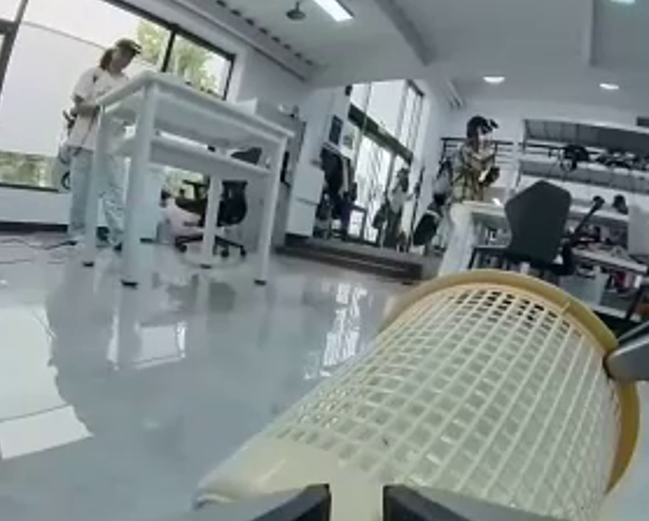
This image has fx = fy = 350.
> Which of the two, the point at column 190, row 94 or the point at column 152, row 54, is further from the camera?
the point at column 152, row 54
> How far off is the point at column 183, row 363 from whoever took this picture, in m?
0.64 meters
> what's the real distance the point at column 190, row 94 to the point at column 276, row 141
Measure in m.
0.52 meters
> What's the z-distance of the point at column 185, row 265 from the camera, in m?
2.13 meters
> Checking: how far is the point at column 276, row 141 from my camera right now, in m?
1.74 meters
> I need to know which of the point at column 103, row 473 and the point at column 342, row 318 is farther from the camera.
the point at column 342, row 318
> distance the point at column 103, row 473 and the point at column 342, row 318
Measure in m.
1.02 meters
